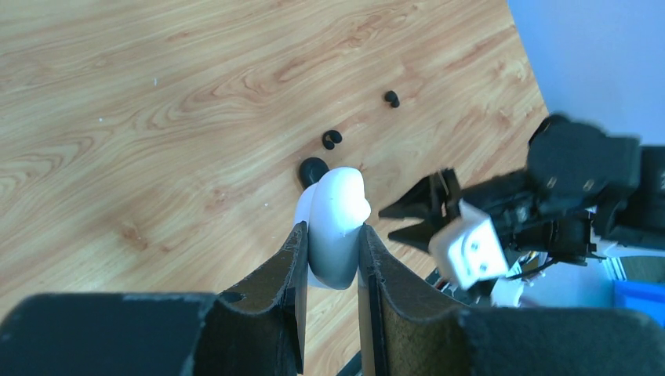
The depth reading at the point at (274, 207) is 16.1 inches.
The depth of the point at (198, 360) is 1.3 inches.
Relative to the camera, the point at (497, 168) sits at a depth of 25.1 inches.
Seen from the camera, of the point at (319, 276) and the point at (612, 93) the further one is the point at (612, 93).
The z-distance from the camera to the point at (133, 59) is 13.3 inches.
